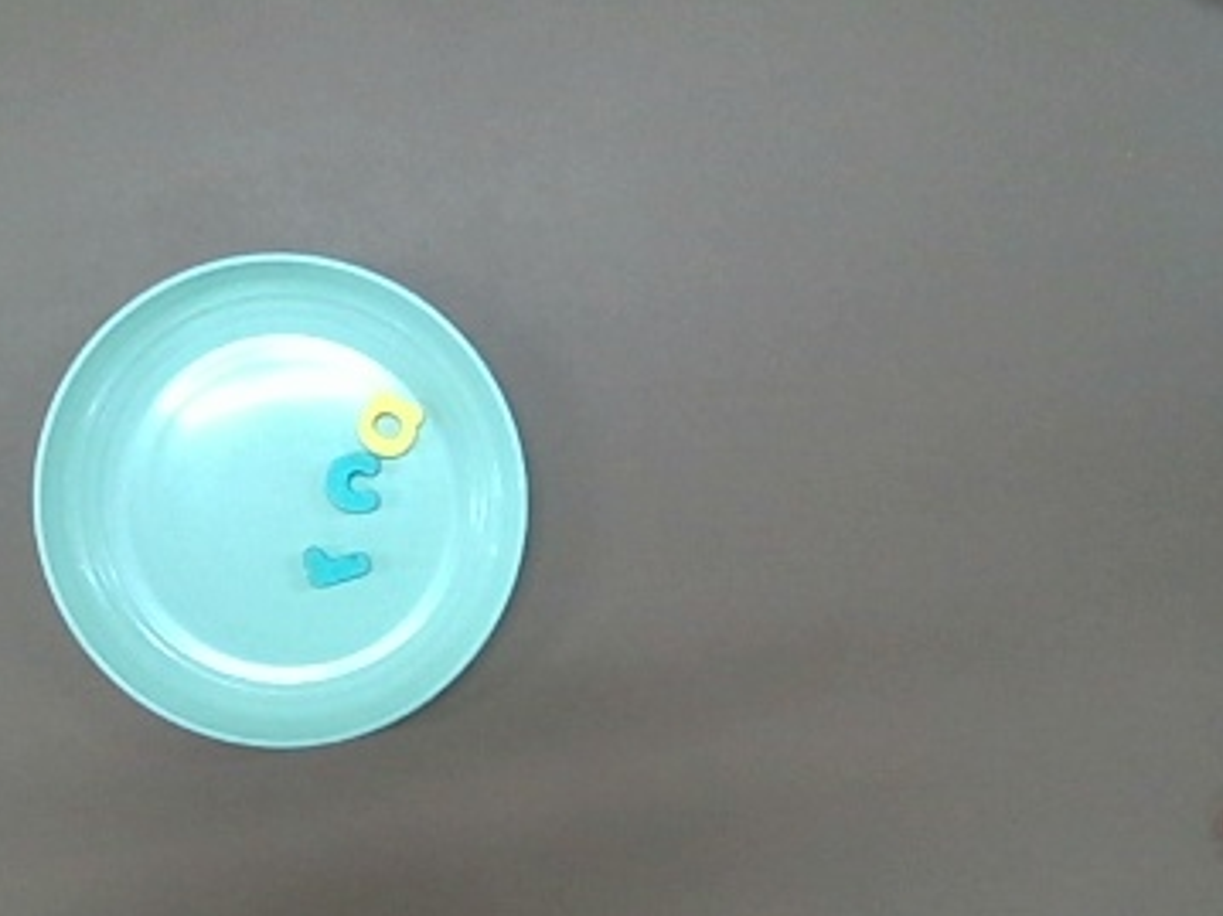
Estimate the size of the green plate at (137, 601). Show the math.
Real span ≈ 19.9 cm
Opposite edges: (32, 500), (529, 500)
Apparent span = 529 − 32 = 497 px
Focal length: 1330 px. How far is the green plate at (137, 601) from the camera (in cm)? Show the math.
Distance = focal length × real span / apparent span = 1330 × 19.9 / 497 = 53.3 cm
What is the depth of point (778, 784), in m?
0.57
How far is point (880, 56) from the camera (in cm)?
53.7
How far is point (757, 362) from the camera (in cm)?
55.0
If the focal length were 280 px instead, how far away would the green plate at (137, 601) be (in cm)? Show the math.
Distance = focal length × real span / apparent span = 280 × 19.9 / 497 = 11.2 cm
